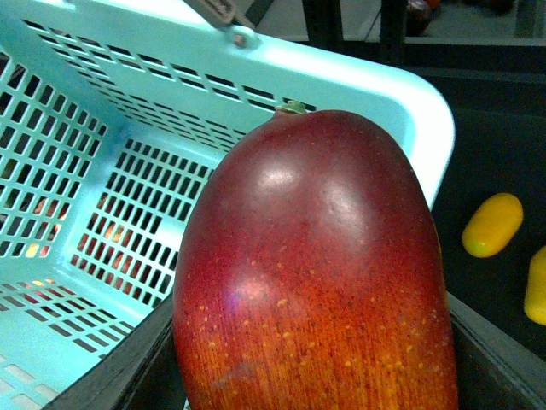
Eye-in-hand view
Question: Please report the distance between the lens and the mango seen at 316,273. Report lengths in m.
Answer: 0.064

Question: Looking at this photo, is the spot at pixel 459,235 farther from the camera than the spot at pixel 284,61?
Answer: Yes

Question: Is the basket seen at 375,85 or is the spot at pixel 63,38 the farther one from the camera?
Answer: spot at pixel 63,38

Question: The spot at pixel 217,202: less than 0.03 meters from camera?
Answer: No

